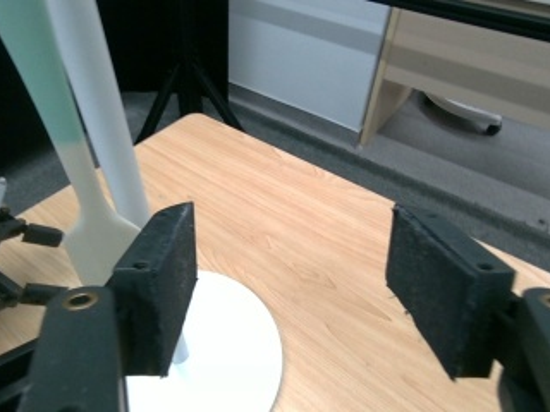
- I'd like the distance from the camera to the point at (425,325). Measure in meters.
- Approx. 0.09 m.
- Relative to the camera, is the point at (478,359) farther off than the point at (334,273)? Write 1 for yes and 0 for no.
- 0
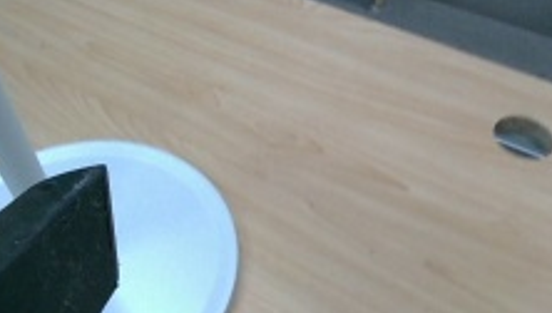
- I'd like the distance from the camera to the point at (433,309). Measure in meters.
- Approx. 0.33 m.
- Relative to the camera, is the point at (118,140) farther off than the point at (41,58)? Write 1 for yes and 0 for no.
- 0
